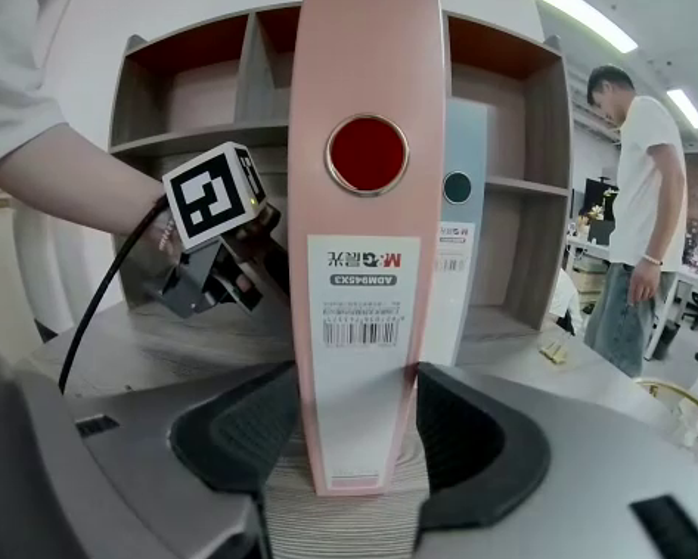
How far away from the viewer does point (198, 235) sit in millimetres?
153

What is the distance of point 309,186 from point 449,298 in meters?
0.195

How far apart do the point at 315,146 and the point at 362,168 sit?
0.68 inches

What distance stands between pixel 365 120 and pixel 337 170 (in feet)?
0.063

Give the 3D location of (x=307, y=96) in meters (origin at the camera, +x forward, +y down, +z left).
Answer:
(0.058, -0.060, 0.014)

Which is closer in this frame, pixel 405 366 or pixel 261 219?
pixel 405 366

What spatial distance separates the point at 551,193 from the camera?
31.4cm

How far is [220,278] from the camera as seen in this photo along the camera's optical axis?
7.22 inches

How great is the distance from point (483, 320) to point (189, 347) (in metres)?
0.593

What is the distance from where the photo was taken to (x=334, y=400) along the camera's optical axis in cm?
10.2

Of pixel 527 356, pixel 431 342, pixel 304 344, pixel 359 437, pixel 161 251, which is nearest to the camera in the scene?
pixel 304 344

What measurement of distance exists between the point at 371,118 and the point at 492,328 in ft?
1.688

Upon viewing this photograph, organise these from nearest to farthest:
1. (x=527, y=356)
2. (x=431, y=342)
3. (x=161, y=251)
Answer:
(x=161, y=251)
(x=431, y=342)
(x=527, y=356)

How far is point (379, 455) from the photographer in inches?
4.67

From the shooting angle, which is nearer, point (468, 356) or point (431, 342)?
point (431, 342)

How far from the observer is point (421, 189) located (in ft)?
0.229

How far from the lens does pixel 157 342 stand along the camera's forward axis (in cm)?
31.8

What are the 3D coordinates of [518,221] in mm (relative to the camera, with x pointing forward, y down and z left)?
(446, -131, -412)

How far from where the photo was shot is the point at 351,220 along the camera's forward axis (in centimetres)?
7.3

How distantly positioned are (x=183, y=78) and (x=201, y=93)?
2.61 inches

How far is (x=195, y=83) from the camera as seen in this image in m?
0.337

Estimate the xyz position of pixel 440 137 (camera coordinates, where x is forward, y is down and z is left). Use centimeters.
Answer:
(6.4, -4.9, -3.2)
